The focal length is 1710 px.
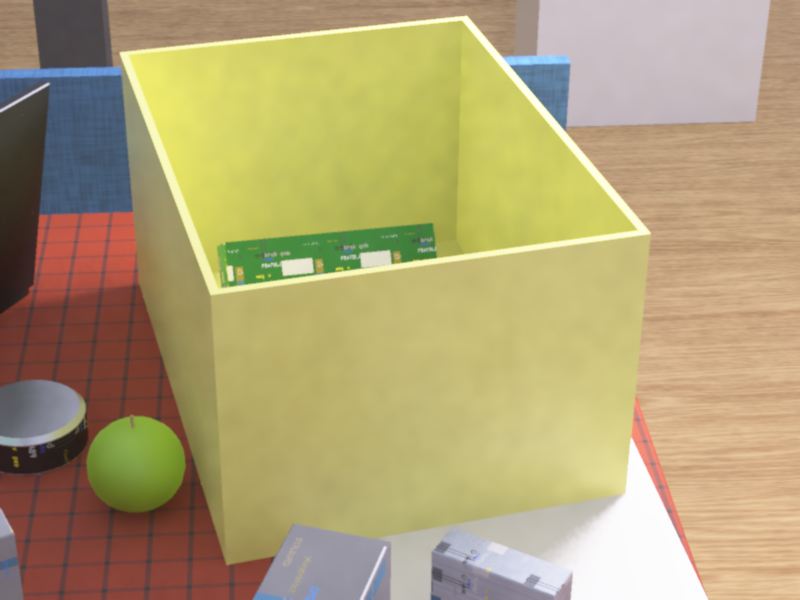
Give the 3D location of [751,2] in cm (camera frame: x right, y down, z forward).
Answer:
(71.4, -60.4, 348.1)

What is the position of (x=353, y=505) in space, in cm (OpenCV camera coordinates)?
(-3.3, 14.4, 120.1)

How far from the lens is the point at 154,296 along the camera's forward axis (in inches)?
55.62

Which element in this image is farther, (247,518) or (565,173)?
(565,173)

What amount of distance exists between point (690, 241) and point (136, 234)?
6.119ft

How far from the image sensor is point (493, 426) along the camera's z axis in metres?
1.201

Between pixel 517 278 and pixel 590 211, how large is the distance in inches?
4.96

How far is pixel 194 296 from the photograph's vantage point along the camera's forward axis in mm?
1161

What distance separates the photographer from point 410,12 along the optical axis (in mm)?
4141

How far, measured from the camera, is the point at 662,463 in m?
2.597

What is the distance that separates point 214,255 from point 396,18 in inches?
104.89

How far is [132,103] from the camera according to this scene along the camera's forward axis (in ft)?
4.494

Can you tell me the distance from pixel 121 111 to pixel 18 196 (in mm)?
275

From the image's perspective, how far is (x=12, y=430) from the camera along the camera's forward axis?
4.177ft

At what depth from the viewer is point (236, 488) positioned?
1165mm

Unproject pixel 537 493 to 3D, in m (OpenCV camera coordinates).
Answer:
(0.100, 0.140, 1.244)

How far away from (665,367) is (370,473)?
169.4 centimetres

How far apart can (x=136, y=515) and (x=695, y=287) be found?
6.376ft

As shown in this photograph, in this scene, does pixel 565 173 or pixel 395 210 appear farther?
pixel 395 210

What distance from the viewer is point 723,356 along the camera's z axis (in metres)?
2.851

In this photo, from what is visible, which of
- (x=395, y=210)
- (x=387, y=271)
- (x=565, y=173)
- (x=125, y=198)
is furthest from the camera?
(x=125, y=198)

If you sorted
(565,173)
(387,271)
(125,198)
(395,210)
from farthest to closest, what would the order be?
(125,198), (395,210), (565,173), (387,271)
